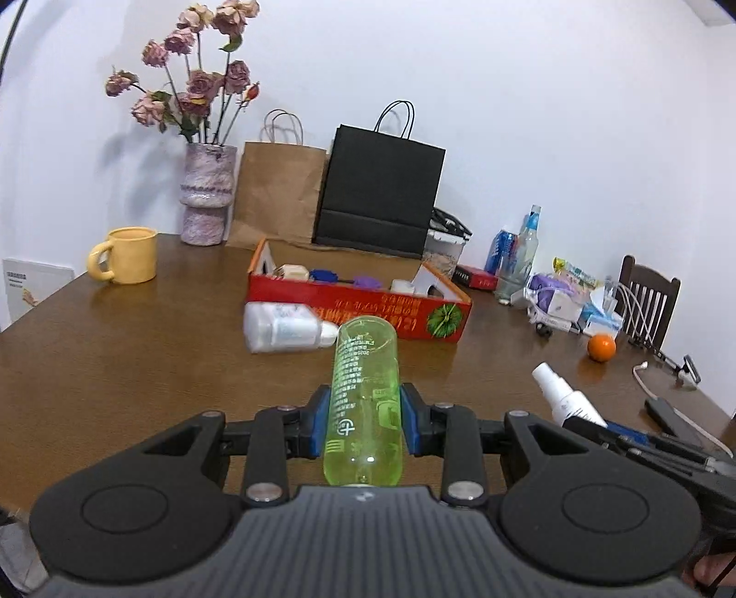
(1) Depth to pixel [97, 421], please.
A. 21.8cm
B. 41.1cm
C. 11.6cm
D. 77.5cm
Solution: A
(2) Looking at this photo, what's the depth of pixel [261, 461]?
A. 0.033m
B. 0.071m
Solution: B
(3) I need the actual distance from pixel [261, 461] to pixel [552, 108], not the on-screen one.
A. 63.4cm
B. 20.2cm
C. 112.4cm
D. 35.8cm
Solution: C
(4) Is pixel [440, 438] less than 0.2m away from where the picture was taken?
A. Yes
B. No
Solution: A
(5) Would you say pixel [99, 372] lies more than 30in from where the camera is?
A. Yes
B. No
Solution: B
